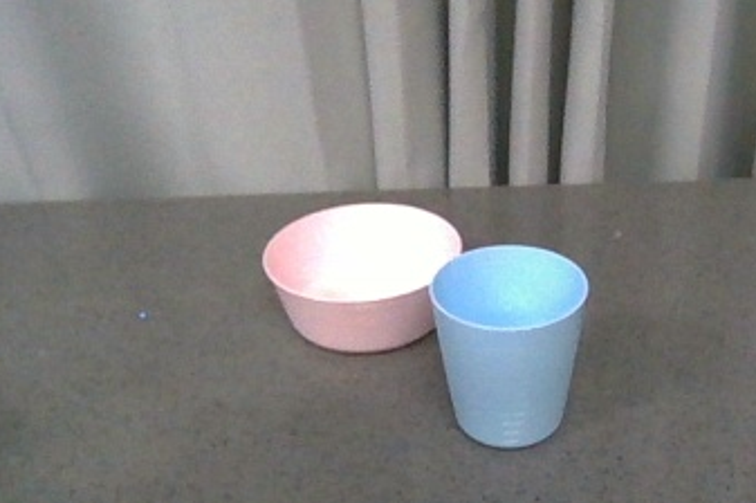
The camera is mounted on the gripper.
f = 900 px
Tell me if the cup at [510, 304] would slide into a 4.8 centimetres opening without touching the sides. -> no
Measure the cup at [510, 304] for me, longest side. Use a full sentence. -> A ruler laid along the cup at [510, 304] would read about 10.3 centimetres.
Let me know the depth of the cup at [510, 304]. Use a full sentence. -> The depth at the cup at [510, 304] is 46.8 centimetres.
